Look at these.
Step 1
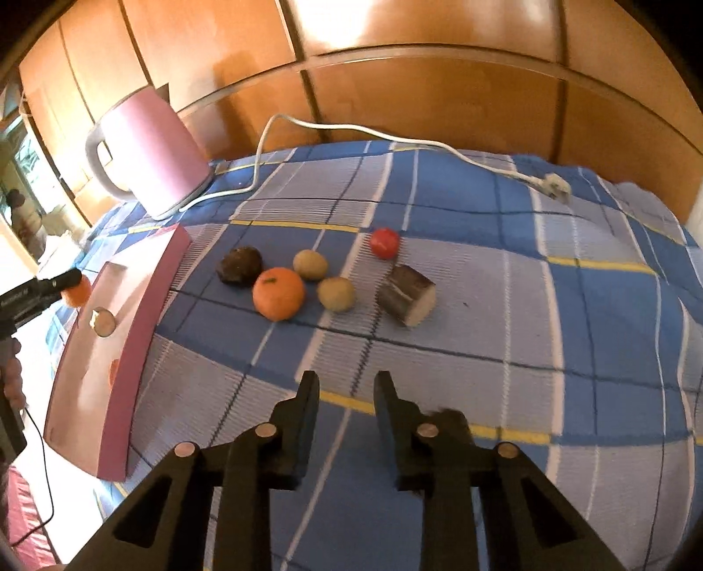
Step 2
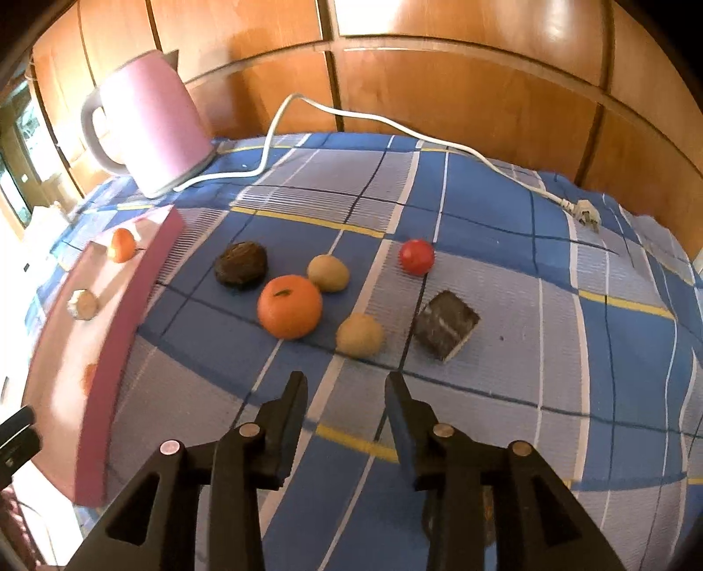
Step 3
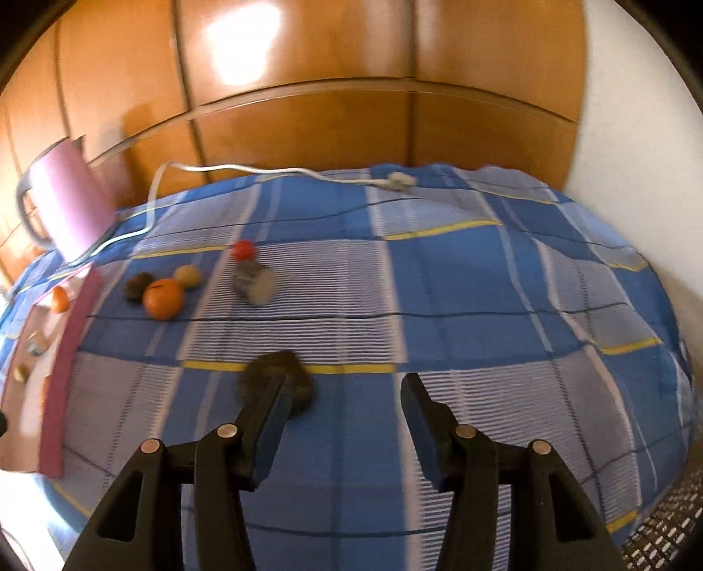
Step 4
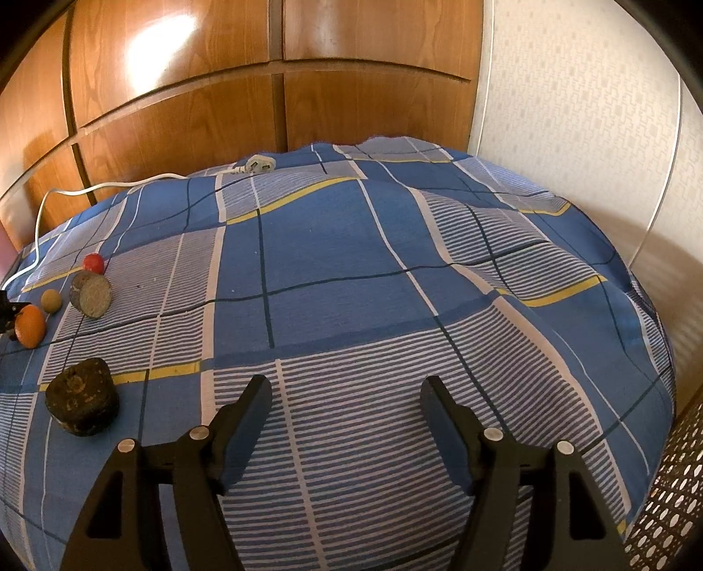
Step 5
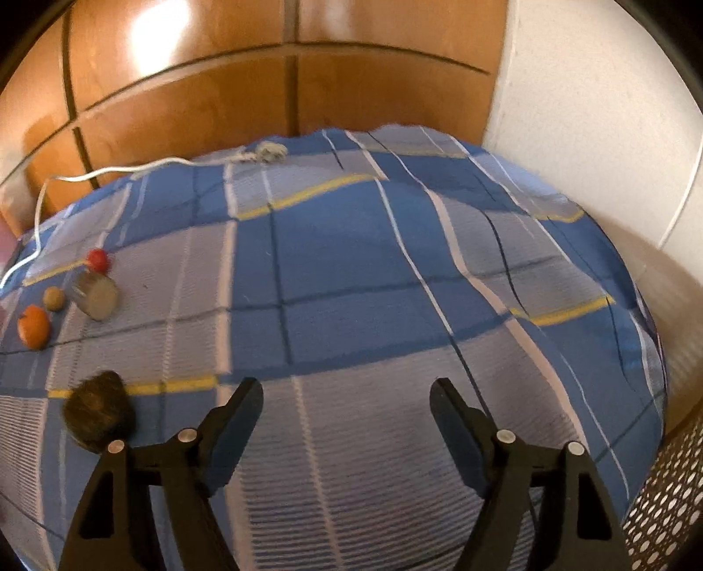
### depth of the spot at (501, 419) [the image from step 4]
Approx. 102mm

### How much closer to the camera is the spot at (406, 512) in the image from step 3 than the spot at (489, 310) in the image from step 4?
36mm

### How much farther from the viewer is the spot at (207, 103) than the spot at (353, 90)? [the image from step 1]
Approx. 60mm

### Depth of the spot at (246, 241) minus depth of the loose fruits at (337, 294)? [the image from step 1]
Approx. 85mm

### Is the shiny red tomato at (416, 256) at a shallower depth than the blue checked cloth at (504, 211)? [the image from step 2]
Yes

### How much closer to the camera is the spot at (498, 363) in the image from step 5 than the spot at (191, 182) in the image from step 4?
113mm

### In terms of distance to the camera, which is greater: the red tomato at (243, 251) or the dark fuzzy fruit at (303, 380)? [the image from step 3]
The red tomato

